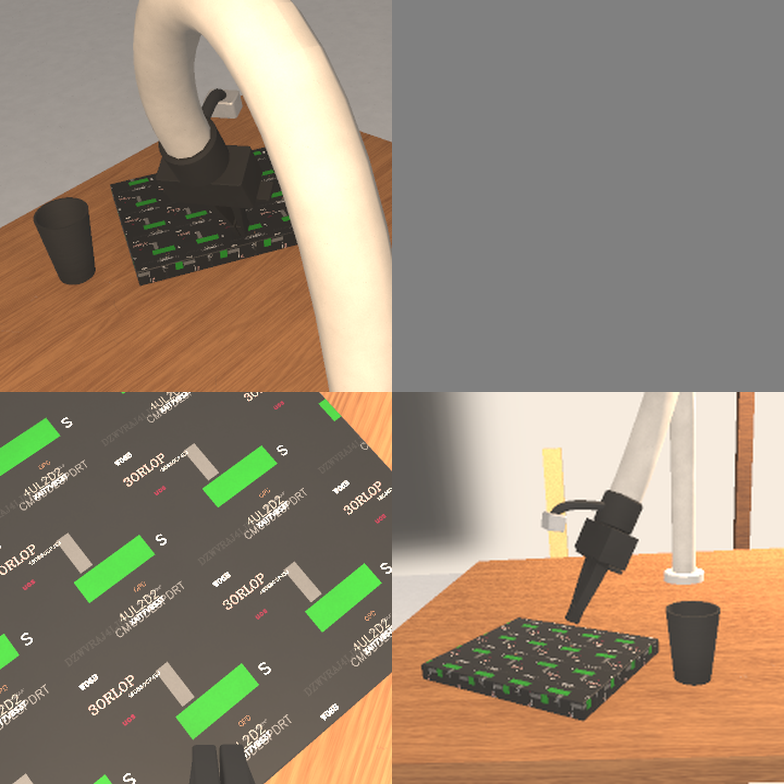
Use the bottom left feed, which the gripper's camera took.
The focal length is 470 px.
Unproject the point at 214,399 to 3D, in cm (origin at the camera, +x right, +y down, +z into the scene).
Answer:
(0.7, -7.1, 17.6)

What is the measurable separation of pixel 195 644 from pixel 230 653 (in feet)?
0.039

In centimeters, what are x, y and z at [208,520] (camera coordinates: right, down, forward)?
(0.4, -2.4, 16.6)

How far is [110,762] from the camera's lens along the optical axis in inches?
5.80

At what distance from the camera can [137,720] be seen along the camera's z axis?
0.150 meters

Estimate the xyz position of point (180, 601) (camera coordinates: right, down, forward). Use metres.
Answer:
(-0.005, 0.005, 0.159)

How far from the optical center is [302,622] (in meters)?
0.161

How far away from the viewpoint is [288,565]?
6.49 inches

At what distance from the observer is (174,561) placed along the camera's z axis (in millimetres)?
162

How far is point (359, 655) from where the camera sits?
0.161 meters

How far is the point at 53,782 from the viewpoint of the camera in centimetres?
14.5

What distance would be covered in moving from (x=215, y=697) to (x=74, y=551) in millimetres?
69

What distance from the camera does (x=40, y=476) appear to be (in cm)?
16.4

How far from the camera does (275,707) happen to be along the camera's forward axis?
0.155 meters
